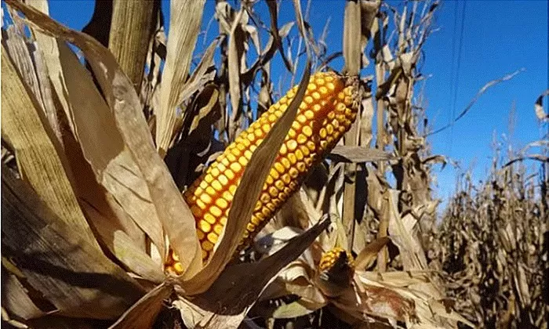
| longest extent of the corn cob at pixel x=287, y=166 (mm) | 181 |
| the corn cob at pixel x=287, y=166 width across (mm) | 53 |
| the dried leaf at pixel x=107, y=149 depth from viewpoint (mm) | 613 |
